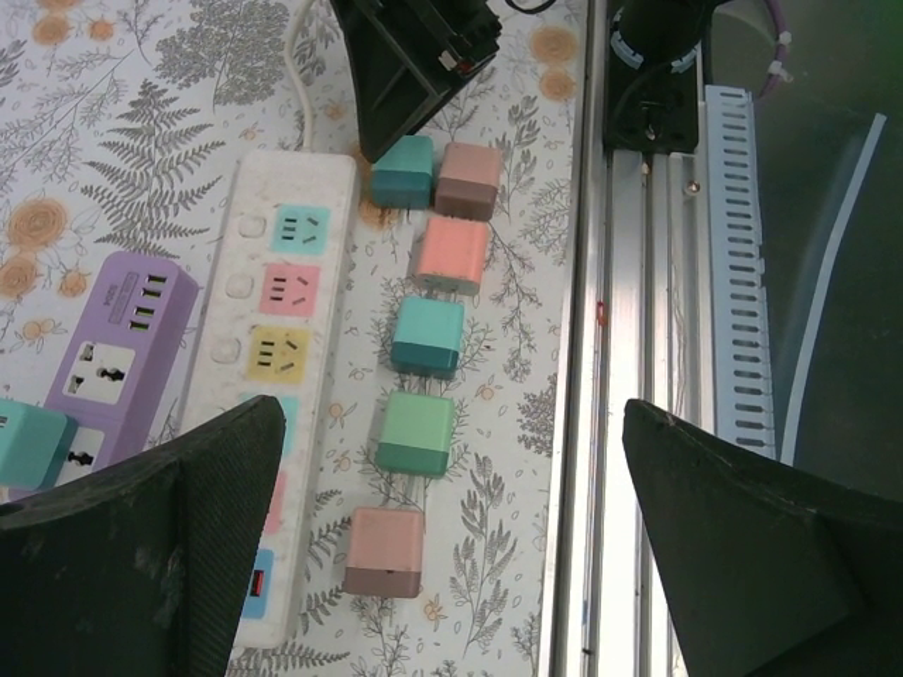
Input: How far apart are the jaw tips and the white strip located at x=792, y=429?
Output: 304 mm.
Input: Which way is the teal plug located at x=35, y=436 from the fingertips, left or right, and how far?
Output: 212 mm to the left.
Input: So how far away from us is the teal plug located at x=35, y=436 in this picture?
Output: 280 mm.
